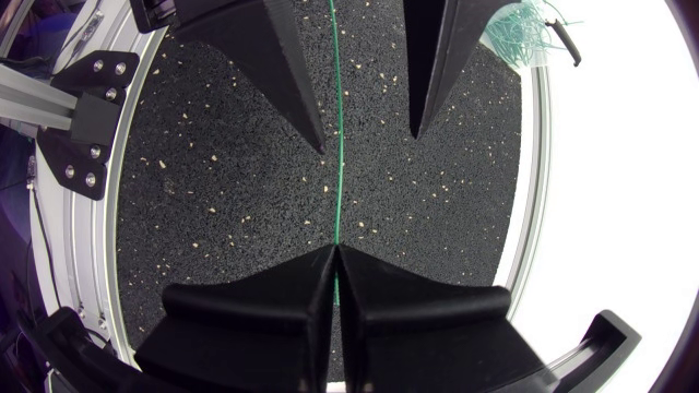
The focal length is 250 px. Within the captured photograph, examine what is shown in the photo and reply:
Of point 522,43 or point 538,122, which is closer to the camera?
point 522,43

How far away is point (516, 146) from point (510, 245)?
0.197m

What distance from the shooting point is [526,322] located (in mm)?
366

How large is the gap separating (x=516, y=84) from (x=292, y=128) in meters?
0.446

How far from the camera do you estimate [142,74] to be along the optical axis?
190 millimetres

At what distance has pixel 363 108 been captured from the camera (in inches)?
10.90

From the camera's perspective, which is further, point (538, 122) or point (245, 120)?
point (538, 122)

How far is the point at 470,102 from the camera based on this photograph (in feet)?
1.086

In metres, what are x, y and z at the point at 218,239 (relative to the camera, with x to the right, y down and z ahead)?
(-0.127, 0.058, 0.235)

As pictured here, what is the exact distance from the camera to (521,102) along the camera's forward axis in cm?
38.3

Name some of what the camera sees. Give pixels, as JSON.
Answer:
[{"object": "green cable tie", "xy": [341, 142]}]

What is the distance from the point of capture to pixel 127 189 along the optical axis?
0.198m

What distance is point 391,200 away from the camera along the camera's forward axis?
295mm

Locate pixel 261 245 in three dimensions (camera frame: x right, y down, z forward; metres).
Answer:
(-0.083, 0.065, 0.250)

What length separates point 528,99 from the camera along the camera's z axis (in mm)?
411

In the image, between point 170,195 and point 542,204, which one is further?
point 542,204

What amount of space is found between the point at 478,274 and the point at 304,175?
1.109 ft

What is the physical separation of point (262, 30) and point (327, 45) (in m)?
0.233
